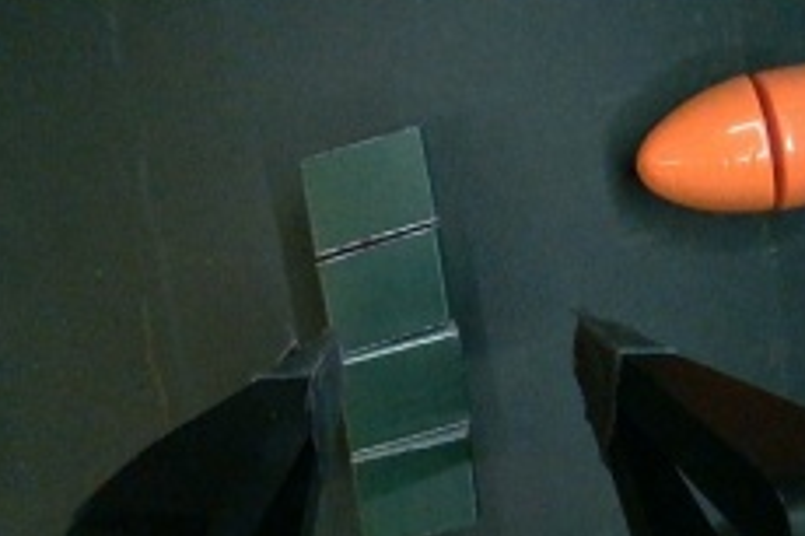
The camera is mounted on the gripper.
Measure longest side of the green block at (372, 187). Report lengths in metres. 0.033 metres.
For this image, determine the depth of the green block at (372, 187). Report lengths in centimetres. 15.6 centimetres.
